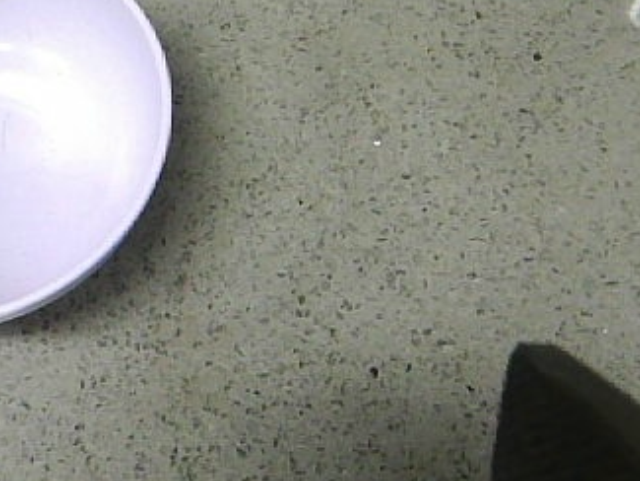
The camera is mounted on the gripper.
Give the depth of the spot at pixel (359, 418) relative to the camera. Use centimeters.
32.2 centimetres
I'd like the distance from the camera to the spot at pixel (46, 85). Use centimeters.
32.6 centimetres
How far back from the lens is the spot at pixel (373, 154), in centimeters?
35.6 centimetres
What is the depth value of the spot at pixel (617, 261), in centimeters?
35.3 centimetres
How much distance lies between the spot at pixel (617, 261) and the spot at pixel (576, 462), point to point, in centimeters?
26.2 centimetres
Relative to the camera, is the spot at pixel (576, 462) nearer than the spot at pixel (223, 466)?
yep
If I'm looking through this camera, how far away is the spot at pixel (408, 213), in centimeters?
34.9 centimetres
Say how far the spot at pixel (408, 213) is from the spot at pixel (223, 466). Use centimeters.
10.8 centimetres
